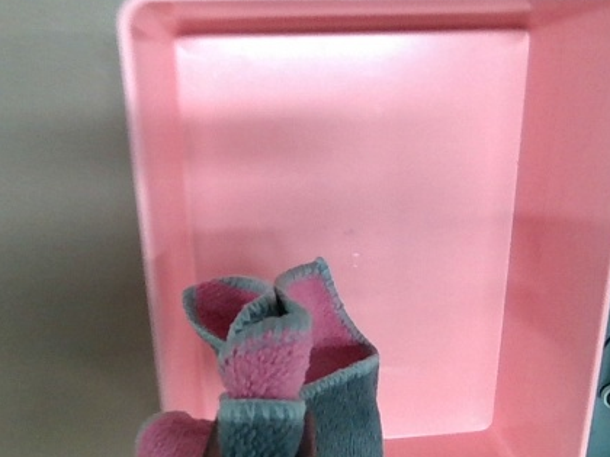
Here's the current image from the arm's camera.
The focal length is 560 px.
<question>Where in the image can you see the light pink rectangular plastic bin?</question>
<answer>(387, 219)</answer>
